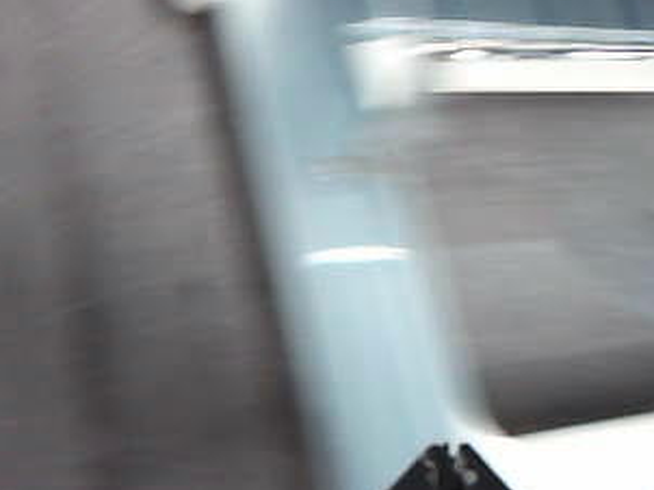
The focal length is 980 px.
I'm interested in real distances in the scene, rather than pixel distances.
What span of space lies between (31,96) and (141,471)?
10.1 cm

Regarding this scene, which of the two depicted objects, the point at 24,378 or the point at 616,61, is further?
the point at 616,61

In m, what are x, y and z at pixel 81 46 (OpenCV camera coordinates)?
(-0.065, -0.053, 0.275)

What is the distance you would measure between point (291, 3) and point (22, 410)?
4.72 inches

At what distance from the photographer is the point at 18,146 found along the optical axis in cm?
25.8

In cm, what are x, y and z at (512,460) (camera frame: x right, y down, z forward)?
(4.4, 5.1, 22.8)

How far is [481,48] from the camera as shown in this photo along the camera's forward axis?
0.287m

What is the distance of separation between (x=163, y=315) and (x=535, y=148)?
12.9cm

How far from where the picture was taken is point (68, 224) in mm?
252

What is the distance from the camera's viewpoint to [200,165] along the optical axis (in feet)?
0.883

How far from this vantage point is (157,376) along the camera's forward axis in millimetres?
241

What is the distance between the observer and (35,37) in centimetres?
27.3

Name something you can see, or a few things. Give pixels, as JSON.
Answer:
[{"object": "open door", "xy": [371, 321]}]

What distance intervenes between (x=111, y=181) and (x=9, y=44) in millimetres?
45

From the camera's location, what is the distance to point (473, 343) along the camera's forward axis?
0.879 ft

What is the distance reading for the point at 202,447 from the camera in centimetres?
23.6

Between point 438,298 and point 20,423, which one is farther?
point 438,298

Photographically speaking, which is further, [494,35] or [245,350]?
[494,35]
